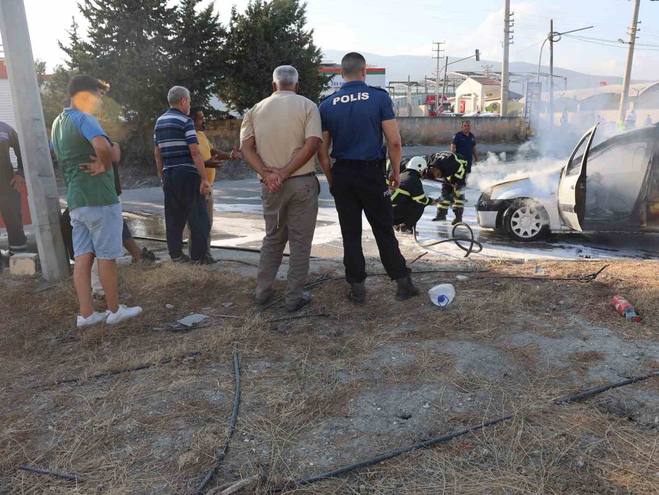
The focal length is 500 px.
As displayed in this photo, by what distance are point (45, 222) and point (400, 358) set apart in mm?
3852

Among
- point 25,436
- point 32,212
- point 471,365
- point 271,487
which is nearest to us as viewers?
point 271,487

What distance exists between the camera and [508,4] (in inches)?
1136

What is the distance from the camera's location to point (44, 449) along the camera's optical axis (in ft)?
7.72

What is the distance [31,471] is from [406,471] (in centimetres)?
166

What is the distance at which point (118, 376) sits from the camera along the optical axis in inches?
122

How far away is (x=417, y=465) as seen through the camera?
7.20ft

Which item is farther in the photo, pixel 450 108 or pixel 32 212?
pixel 450 108

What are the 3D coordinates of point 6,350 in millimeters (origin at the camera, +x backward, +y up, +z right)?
(-3621, -754, -2358)

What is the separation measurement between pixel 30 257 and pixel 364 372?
4.18 metres

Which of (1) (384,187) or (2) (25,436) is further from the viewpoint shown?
(1) (384,187)

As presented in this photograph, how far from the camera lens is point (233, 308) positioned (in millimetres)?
4332

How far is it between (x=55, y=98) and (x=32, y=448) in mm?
21167

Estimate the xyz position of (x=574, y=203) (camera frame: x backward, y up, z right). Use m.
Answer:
(-6.73, 0.59, 3.25)

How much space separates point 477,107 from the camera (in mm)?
73196

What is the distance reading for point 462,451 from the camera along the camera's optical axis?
7.49 feet

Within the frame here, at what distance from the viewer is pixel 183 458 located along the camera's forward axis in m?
2.23

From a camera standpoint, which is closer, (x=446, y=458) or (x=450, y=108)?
(x=446, y=458)

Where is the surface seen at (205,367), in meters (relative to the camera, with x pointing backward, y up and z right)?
(-3.19, -0.76, -0.79)

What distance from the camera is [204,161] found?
5.70 metres

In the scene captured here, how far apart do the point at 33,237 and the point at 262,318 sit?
6.03m

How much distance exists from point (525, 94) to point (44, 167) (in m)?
37.3

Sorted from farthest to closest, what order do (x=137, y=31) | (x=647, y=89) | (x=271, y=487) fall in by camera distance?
(x=647, y=89) → (x=137, y=31) → (x=271, y=487)
